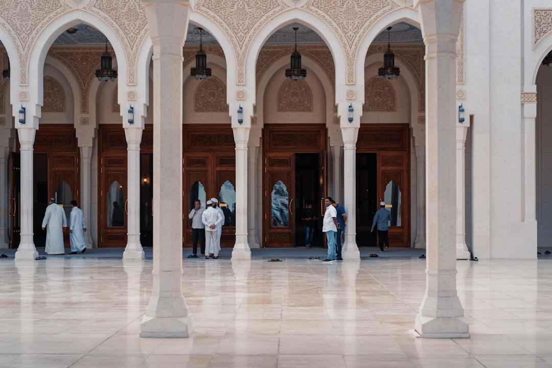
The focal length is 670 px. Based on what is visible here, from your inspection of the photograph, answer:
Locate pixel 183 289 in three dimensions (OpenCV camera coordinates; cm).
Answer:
(-113, 129, 816)

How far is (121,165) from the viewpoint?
50.2ft

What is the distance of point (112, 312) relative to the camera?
644cm

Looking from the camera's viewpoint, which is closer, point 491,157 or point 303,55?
point 491,157

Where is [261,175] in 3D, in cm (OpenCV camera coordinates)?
(-32, -19, 1520)

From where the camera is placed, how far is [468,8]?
483 inches

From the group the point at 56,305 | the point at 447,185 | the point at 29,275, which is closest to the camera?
the point at 447,185

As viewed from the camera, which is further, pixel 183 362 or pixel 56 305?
pixel 56 305

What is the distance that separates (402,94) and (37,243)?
977cm

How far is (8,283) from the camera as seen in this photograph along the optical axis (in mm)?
8758

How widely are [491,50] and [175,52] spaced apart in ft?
28.0

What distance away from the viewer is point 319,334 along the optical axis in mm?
5312

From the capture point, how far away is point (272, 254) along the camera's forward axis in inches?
529

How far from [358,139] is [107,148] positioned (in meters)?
5.75

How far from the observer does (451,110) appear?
5195mm

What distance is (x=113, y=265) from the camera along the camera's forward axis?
1141 centimetres

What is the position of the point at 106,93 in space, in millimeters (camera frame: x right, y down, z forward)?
(-3853, -2063, 15227)

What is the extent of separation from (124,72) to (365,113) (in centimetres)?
573

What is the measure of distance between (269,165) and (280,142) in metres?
0.59

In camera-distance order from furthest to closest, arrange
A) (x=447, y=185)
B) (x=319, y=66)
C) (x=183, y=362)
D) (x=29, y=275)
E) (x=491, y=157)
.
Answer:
(x=319, y=66)
(x=491, y=157)
(x=29, y=275)
(x=447, y=185)
(x=183, y=362)

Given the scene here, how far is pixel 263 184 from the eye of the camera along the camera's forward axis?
599 inches

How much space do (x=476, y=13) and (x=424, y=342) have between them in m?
8.87

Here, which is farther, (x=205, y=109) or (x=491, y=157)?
(x=205, y=109)
